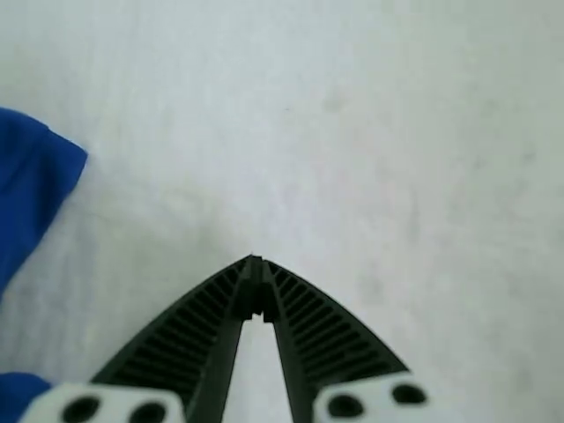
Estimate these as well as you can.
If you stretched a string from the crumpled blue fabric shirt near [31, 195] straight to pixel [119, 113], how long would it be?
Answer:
4.9 centimeters.
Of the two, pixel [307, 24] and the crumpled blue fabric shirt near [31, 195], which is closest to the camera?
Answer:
The crumpled blue fabric shirt near [31, 195].
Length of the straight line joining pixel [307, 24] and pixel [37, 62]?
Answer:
11.8 centimeters.
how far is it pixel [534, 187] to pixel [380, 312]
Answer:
8.2 centimeters.
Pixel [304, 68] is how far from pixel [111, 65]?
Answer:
8.3 centimeters.
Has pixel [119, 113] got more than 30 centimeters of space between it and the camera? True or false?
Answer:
False.
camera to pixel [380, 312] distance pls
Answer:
15.3 centimeters.
